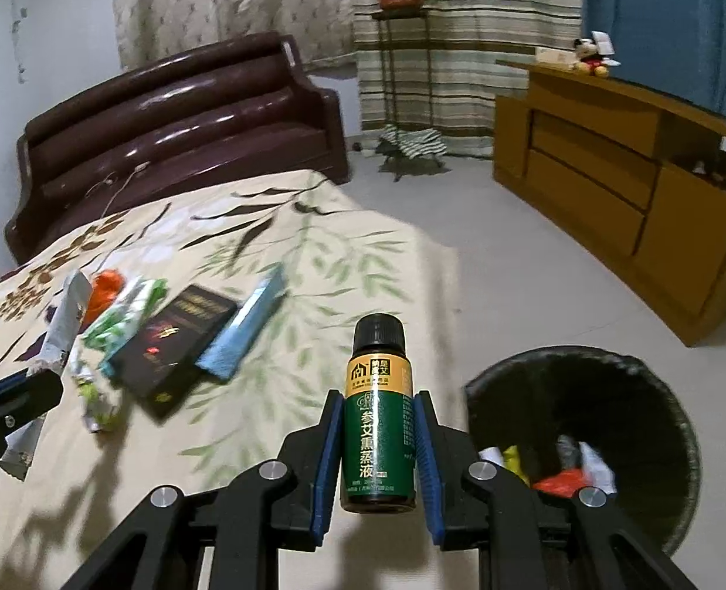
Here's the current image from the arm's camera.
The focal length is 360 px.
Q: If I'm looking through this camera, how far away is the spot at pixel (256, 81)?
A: 1.88 meters
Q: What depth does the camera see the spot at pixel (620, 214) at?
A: 1.01 meters
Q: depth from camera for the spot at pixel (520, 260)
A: 1.25 meters
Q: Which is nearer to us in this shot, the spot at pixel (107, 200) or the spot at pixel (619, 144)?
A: the spot at pixel (619, 144)
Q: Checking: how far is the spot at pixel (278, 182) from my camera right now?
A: 0.48 meters
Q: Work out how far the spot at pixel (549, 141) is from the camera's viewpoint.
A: 1.26 meters
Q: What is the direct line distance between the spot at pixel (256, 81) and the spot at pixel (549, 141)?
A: 1.69 meters
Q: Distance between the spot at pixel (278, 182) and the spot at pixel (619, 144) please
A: 1.11 meters
